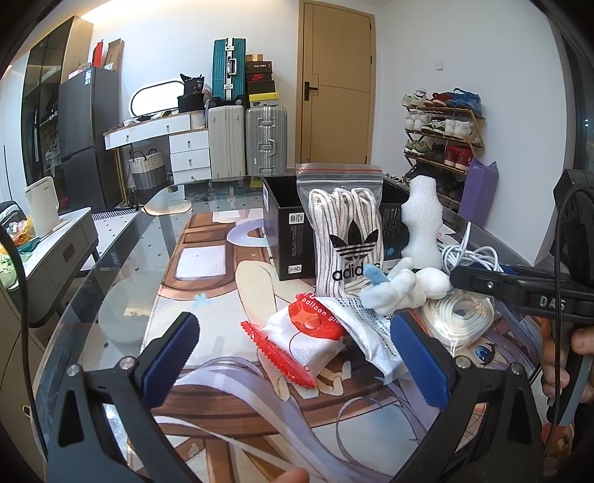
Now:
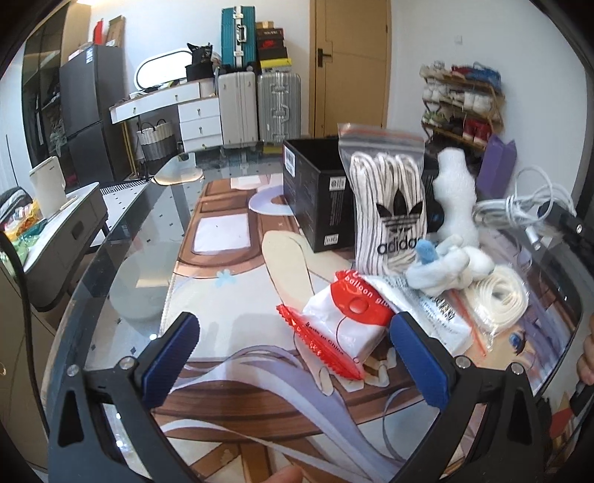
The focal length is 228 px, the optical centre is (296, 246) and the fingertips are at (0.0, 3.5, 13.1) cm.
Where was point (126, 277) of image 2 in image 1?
[114, 303]
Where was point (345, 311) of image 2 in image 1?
[299, 327]
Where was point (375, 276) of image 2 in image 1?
[329, 298]
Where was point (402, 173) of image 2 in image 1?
[357, 205]
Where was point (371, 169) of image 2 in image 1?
[326, 204]
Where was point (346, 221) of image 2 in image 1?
[309, 252]
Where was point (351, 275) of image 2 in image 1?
[307, 297]
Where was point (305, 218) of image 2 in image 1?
[275, 249]
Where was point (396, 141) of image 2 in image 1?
[353, 176]
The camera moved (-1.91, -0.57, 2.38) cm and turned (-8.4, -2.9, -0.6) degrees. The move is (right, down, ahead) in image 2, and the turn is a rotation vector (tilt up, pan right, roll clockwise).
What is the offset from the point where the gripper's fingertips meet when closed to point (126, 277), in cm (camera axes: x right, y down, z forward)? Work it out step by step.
Match in image 1: (114, 303)
Lens distortion: too large to triangulate
Depth by eye ≈ 17.3 cm
Right of the camera ≈ -16.2 cm
Down from the camera ≈ 2.9 cm
Offset = (right, down, depth) - fingertips = (-16.2, 2.9, 17.3) - (0.0, 3.5, 13.1) = (-16.2, -0.6, 4.2) cm
Would the fingertips close on that exact spot? no
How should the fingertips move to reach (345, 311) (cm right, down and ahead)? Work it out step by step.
Match in image 1: (299, 327)
Lens distortion: small
Corrected for the turn = (299, 327) rotated by (8.4, 2.9, 0.6) degrees = (310, 291)
Disparity in x = 310 - 345 = -35 px
Pixels from centre = 310 - 296 = 14 px
Depth = (focal length * move right - pixels from centre * move ahead) / disparity = (228 * (-1.91) - 14 * 2.38) / (-35) = (-435.48 - 33.32) / (-35) = -468.8 / (-35) = 13.4 cm
Right of the camera ≈ 3.0 cm
Down from the camera ≈ 4.0 cm
Offset = (right, down, depth) - fingertips = (3.0, 4.0, 13.4) - (0.0, 3.5, 13.1) = (3.0, 0.5, 0.3) cm
Would the fingertips close on that exact spot? maybe
